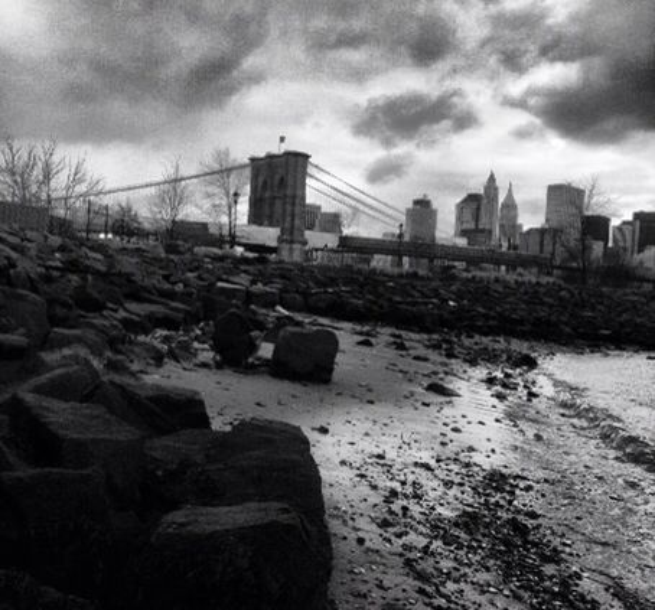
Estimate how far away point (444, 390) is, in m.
7.453
